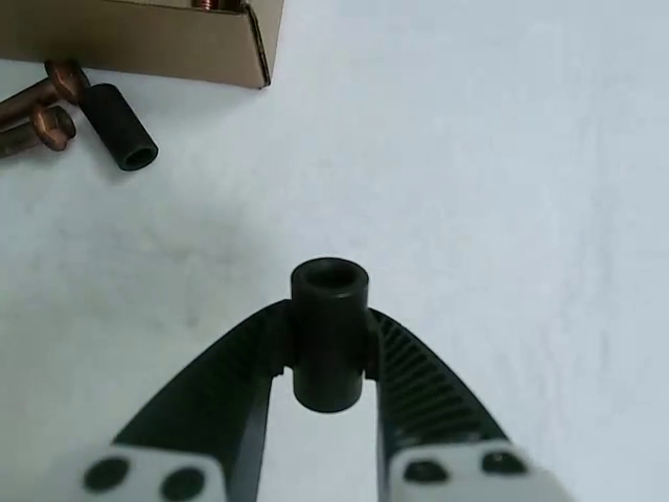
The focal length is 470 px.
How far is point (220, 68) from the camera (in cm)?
21.0
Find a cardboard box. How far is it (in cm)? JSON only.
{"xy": [136, 43], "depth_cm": 19.9}
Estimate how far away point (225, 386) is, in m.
0.097
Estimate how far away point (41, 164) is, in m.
0.212
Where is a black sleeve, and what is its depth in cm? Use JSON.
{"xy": [329, 332], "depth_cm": 12.1}
